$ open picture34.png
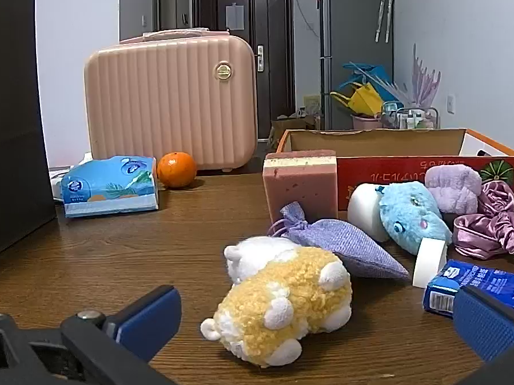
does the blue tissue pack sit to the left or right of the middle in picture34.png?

left

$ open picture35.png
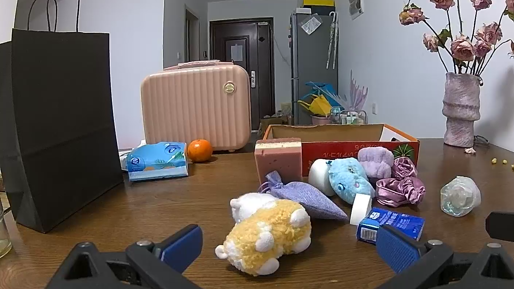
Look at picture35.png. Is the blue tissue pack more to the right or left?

left

